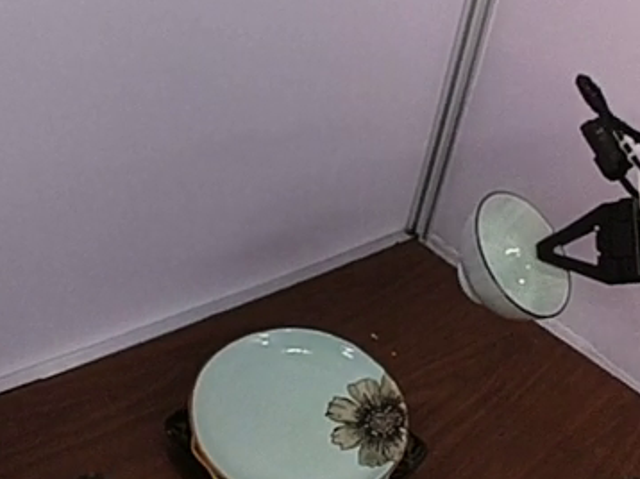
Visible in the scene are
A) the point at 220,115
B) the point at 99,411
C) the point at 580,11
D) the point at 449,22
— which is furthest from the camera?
the point at 449,22

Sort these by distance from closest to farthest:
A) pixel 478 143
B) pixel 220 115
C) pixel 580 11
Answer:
pixel 220 115, pixel 580 11, pixel 478 143

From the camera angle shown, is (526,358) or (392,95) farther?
(392,95)

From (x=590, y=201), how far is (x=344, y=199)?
0.341 m

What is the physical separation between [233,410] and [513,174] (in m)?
0.538

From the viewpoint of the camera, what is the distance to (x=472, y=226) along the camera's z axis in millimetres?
472

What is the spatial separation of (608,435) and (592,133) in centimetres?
37.8

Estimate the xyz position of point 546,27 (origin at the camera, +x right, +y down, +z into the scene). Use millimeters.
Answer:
(303, -284, 736)

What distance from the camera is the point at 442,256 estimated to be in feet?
2.978

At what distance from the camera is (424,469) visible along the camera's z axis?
56.8 centimetres

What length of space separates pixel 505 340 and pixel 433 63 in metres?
0.396

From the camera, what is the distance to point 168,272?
68.3 centimetres

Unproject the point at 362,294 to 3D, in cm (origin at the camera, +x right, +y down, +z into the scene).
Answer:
(5.6, 7.3, 80.1)

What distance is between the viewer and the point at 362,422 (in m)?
0.541

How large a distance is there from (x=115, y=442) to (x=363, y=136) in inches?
19.43

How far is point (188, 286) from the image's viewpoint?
0.713 metres

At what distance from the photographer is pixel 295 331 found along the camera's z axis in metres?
0.598

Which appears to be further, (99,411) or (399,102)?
(399,102)

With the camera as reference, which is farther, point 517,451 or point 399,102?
point 399,102

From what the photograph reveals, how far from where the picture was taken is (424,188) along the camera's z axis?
944 mm

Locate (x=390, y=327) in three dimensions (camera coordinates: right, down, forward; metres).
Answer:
(0.088, 0.112, 0.749)

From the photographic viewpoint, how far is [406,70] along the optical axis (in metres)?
0.784

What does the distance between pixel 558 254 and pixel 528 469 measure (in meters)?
0.248
